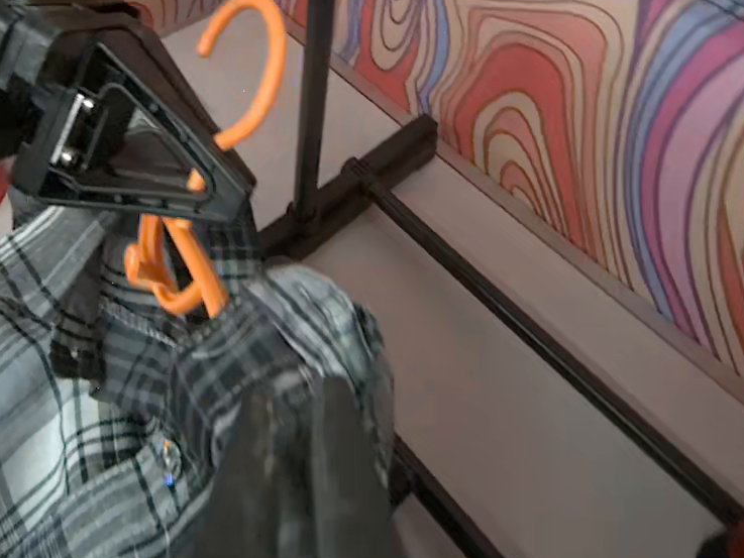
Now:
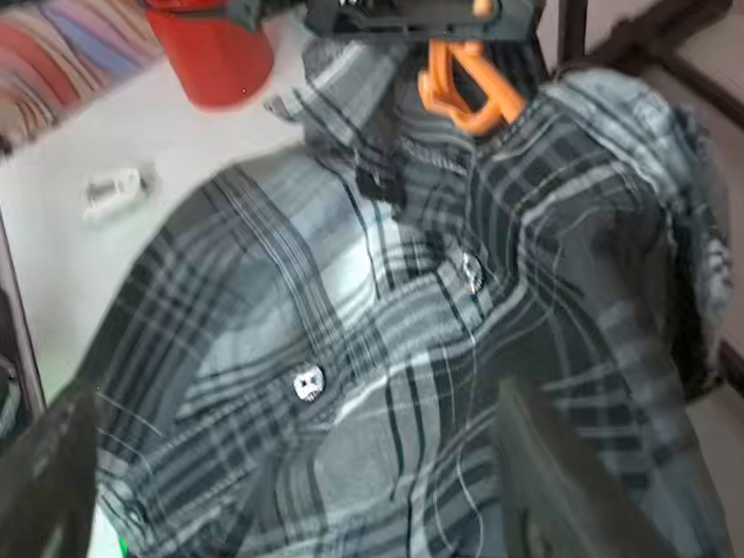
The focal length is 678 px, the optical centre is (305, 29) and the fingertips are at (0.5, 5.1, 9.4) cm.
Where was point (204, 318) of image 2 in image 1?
out of view
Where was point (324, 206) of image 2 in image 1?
[14, 381]
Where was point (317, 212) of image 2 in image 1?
[5, 389]
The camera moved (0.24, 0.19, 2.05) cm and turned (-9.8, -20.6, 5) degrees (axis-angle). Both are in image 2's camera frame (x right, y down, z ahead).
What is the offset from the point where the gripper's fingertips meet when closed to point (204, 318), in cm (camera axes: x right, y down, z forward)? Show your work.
Match in image 1: out of view, so can't triangulate
Depth by eye ≈ 29.8 cm
Right of the camera ≈ -4.4 cm
Down from the camera ≈ 11.8 cm
Offset = (right, down, depth) - fingertips = (-4.4, 11.8, 29.8) - (0.5, 5.1, 9.4) = (-4.9, 6.7, 20.4) cm
If I closed now, would that point be between the fingertips? no
